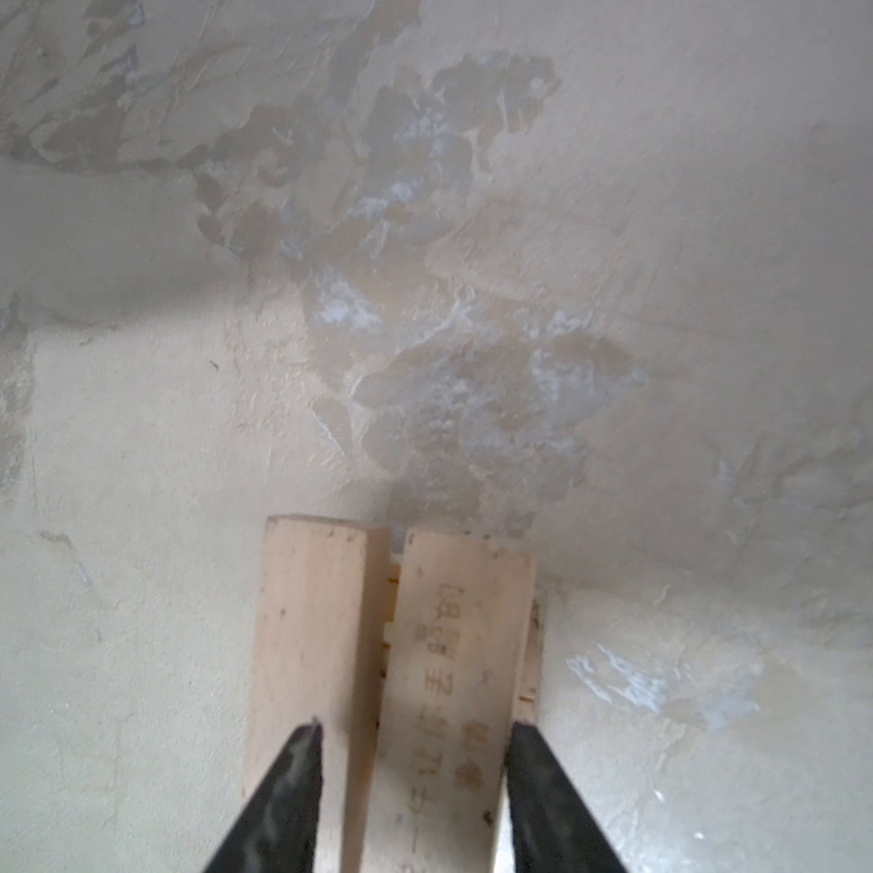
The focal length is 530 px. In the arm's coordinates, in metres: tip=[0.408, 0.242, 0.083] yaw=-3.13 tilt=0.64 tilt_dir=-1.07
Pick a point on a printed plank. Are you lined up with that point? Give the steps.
Printed plank: at (456, 633)
Spot straight below the gripper: (419, 749)
Error right in the picture ≈ 0.007 m
Error up in the picture ≈ 0.021 m
Picture right, in the arm's axes = (cos(yaw), sin(yaw)) = (cos(-3.13), sin(-3.13)) = (-1.000, -0.012)
Picture up, in the arm's axes = (-sin(yaw), cos(yaw)) = (0.012, -1.000)
Move = error right * picture right + error up * picture up = 0.007 * (-1.000, -0.012) + 0.021 * (0.012, -1.000) = (-0.007, -0.021) m
Goal = tip + move = (0.408, 0.242) + (-0.007, -0.021) = (0.401, 0.221) m
Distance to move = sqrt((-0.007)^2 + (-0.021)^2) = 0.022 m
Lined up (within 0.02 m)? 0.022 >= 0.02, so no
